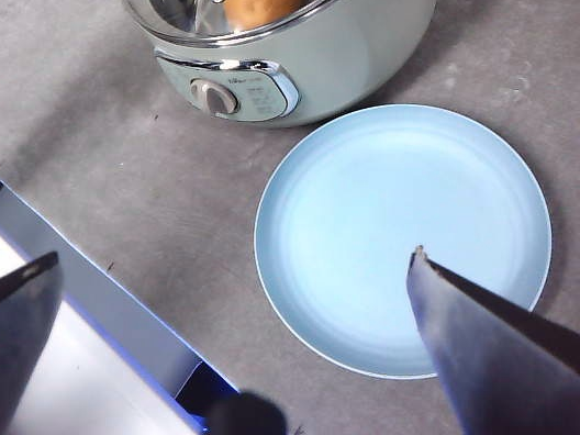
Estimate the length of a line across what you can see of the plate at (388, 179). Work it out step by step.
True size ≈ 20.1 cm
Opposite edges: (280, 318), (517, 154)
Size in the image = √((517 - 280)² + (318 - 154)²) = 288 px
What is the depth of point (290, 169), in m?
0.411
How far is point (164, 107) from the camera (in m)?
0.520
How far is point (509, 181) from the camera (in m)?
0.348
